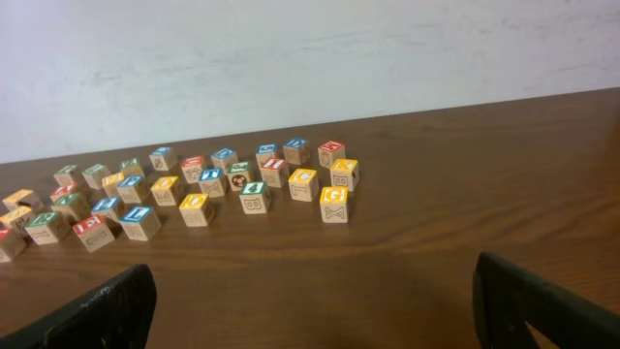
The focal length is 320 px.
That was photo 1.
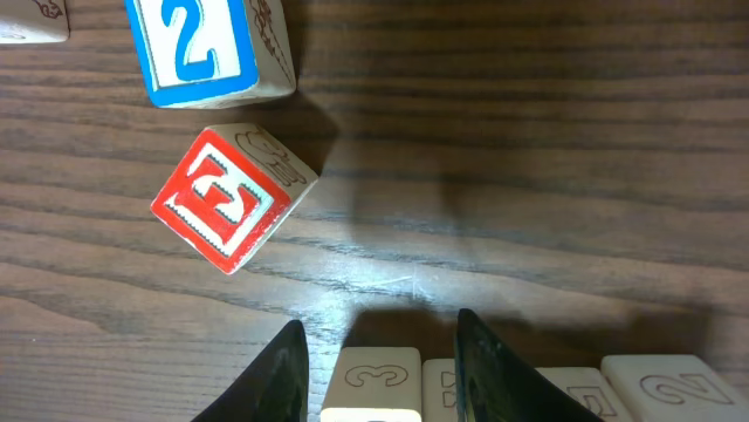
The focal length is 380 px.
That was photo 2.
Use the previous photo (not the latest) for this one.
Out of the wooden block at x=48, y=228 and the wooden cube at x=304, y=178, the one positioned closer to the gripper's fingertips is the wooden cube.
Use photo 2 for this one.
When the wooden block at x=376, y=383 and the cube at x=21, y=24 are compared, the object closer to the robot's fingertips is the wooden block.
